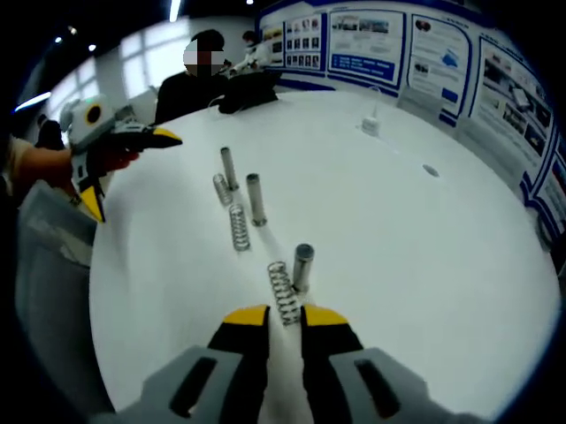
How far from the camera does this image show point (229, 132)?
36.9 cm

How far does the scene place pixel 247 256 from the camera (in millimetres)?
167

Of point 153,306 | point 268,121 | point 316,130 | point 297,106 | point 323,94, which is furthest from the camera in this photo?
point 323,94

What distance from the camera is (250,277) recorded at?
15.3 centimetres

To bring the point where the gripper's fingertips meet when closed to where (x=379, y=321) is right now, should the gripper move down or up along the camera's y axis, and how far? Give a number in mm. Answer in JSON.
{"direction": "down", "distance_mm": 23}

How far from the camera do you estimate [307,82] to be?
253.6 centimetres

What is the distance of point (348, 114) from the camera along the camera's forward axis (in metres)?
0.481

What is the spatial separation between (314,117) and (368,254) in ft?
1.356

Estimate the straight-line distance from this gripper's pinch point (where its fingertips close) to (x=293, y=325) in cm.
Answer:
2.0

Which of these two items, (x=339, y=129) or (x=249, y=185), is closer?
(x=249, y=185)

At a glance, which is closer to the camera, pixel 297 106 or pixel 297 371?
pixel 297 371

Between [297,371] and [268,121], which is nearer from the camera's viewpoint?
[297,371]

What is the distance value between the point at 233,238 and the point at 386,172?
25.1 cm

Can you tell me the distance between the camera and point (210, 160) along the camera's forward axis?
28.8cm

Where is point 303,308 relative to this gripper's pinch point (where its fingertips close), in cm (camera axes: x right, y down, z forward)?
(0.6, -1.0, -2.7)

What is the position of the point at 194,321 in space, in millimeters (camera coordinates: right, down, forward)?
(-76, 85, 123)

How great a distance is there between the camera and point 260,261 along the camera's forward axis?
0.163m

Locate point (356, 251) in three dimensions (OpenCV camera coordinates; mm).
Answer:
(69, 32, 170)

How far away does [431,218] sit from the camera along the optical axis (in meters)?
0.199

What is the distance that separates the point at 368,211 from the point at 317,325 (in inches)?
6.63

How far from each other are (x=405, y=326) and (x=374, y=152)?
0.994 ft

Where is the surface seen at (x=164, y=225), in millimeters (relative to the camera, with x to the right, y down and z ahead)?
(-148, 8, 191)

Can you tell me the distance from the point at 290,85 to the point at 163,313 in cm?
385.3

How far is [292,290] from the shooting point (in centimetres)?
14.6

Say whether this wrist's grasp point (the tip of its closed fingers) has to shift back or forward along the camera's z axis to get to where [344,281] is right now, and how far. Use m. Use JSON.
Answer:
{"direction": "forward", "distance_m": 0.024}

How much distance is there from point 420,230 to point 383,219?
0.179ft

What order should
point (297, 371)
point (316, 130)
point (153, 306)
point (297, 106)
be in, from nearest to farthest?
point (297, 371) < point (153, 306) < point (316, 130) < point (297, 106)
